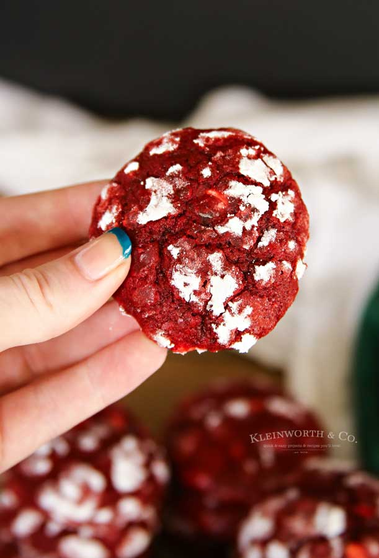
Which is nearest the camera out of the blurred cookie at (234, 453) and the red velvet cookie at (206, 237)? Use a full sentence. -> For the blurred cookie at (234, 453) versus the red velvet cookie at (206, 237), closer to the camera is the red velvet cookie.
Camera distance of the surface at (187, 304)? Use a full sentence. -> The z-distance from the camera to the surface at (187, 304) is 21.6 cm.
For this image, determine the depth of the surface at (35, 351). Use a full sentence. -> The distance between the camera and the surface at (35, 351) comes out to 26.8 cm.
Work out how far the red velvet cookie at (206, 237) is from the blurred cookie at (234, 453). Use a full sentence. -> The red velvet cookie at (206, 237) and the blurred cookie at (234, 453) sit about 10.1 cm from each other.
